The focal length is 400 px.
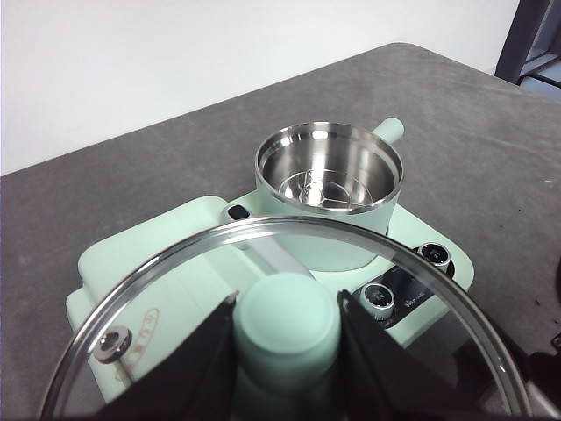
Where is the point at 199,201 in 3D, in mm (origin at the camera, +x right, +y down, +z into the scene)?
(-100, -11, 453)

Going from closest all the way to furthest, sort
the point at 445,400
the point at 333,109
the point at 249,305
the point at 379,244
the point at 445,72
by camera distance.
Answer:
the point at 445,400, the point at 249,305, the point at 379,244, the point at 333,109, the point at 445,72

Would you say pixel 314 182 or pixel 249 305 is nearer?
pixel 249 305

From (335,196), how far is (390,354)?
387 mm

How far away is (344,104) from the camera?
791 millimetres

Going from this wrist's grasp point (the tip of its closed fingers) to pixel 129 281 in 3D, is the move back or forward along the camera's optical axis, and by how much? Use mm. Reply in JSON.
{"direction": "forward", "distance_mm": 35}

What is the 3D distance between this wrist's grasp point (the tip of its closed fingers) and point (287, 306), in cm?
2.6

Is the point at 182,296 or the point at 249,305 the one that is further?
the point at 182,296

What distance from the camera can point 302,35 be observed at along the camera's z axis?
83.8cm

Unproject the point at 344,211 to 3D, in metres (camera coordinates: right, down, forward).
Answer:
(0.053, 0.001, 0.368)

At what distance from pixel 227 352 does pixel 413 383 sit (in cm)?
4.6

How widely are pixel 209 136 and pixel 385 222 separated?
0.405 meters

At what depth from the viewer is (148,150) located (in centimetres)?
67.1

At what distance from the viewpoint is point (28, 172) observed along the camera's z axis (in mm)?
621

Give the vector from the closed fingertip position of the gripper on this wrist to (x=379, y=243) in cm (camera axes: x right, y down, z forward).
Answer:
(3.9, -1.6, 4.6)

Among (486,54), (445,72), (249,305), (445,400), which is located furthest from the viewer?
(486,54)

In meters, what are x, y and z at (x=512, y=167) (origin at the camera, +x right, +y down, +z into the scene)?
(0.367, -0.071, 0.653)

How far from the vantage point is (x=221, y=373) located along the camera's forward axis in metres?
0.096

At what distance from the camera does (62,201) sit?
0.574 m

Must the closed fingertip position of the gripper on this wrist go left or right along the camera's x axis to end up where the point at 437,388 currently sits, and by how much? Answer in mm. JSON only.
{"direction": "right", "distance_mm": 26}

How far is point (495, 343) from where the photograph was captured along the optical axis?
0.439 feet

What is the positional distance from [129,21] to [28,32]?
0.139 meters

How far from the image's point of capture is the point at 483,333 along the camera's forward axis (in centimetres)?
13.7

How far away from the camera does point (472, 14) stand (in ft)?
3.927

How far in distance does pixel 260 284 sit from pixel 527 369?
27.7cm

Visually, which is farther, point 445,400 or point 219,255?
point 219,255

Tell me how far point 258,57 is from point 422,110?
0.340m
